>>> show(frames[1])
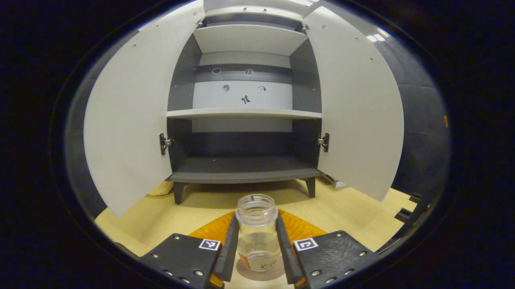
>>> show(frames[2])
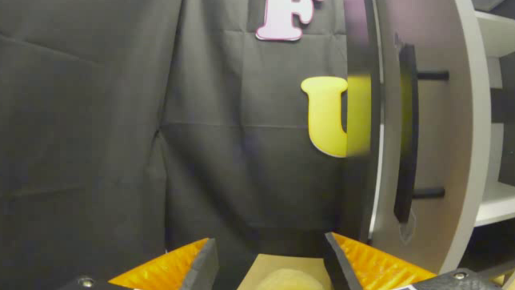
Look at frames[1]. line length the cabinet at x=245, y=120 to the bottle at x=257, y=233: 0.556m
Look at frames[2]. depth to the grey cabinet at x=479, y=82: 0.116m
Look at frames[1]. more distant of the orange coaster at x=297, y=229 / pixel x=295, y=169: pixel x=295, y=169
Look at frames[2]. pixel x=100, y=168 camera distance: 0.658m
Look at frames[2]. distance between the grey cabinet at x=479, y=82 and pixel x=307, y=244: 0.954m
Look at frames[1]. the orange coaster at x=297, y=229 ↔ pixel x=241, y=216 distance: 0.053m
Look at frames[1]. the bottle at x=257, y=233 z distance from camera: 0.093m
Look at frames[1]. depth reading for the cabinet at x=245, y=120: 0.596m
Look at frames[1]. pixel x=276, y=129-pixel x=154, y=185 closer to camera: pixel x=154, y=185
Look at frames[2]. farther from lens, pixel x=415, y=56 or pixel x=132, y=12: pixel x=132, y=12
